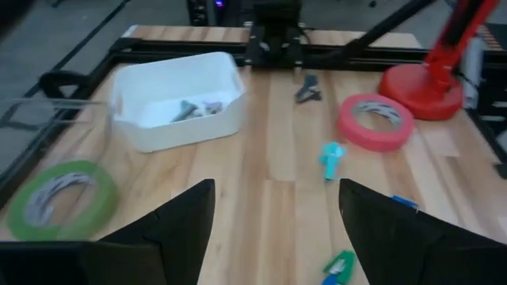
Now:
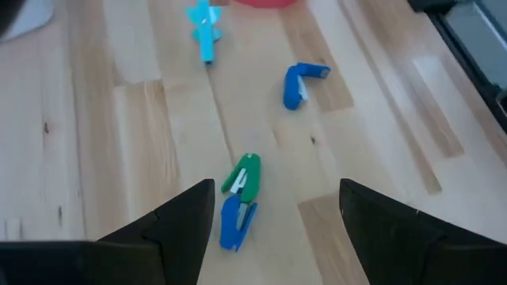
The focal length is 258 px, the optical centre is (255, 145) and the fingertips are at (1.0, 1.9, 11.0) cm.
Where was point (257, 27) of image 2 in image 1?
[364, 163]
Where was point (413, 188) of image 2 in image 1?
out of view
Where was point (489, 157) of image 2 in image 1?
out of view
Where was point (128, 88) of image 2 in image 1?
[274, 182]
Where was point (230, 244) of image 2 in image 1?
out of view
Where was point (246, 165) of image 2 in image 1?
[345, 257]
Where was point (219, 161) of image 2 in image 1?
[324, 247]
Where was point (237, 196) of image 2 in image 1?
[334, 276]
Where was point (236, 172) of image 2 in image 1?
[336, 259]
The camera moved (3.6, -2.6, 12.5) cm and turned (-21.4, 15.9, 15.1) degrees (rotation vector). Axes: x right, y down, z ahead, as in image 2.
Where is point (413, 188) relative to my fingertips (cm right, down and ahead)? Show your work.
Same point in image 1: out of view, so can't triangulate
Depth by eye: about 22.8 cm
Right of the camera: about 14.2 cm
Down from the camera: about 3.9 cm
From the fingertips = (right, down, depth) - fingertips = (14.2, 3.9, 22.8) - (1.0, 1.9, 11.0) = (13.2, 2.0, 11.8) cm
If I closed now, would that point be between the fingertips? no
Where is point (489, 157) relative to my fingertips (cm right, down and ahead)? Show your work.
Same point in image 1: out of view, so can't triangulate
Depth by eye: about 24.6 cm
Right of the camera: about 22.7 cm
Down from the camera: about 1.3 cm
From the fingertips = (right, down, depth) - fingertips = (22.7, 1.3, 24.6) - (1.0, 1.9, 11.0) = (21.7, -0.6, 13.6) cm
If I closed now, would that point be between the fingertips? no
